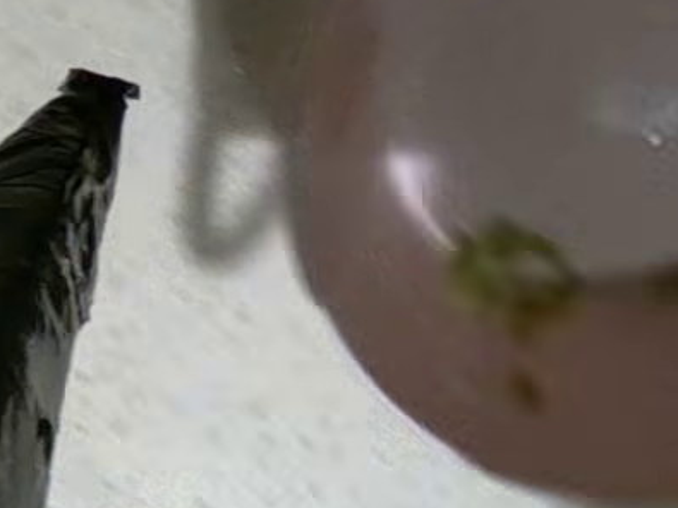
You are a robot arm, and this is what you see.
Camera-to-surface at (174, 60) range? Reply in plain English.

That's 19.2cm.

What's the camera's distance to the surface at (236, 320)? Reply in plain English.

Somewhere near 21.7cm.

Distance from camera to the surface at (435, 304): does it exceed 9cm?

Yes

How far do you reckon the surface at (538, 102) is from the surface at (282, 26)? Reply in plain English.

roughly 4.7cm

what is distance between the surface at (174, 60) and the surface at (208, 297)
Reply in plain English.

I get 4.7cm.

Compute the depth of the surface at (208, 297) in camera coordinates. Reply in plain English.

Roughly 21.4cm from the viewpoint.

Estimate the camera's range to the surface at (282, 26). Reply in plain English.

Looks like 19.0cm.

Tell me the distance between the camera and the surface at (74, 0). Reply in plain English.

Its depth is about 18.7cm.

